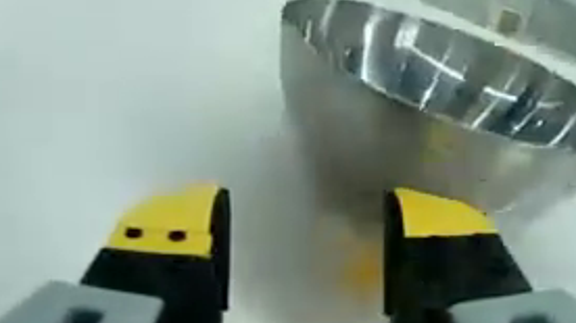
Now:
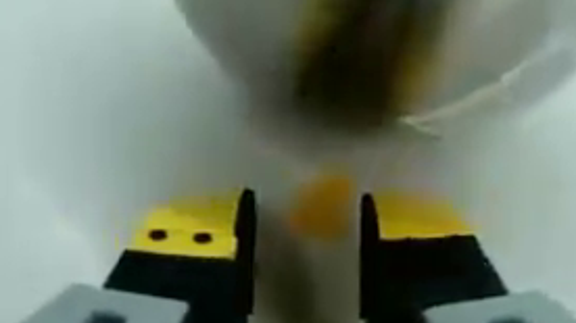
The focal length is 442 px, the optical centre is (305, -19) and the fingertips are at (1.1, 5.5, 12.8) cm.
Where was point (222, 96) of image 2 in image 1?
[293, 172]
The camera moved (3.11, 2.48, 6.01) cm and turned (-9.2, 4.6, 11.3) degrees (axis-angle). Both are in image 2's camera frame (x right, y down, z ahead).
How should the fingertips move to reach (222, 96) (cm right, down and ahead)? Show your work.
In image 1: (293, 172)
Lens distortion: too large to triangulate
Depth by eye ≈ 18.7 cm
Right of the camera ≈ -3.7 cm
Down from the camera ≈ 5.1 cm
Offset = (right, down, depth) − fingertips = (-3.7, 5.1, 18.7) − (1.1, 5.5, 12.8) = (-4.8, -0.4, 5.9) cm
Would the fingertips close on that exact spot? no
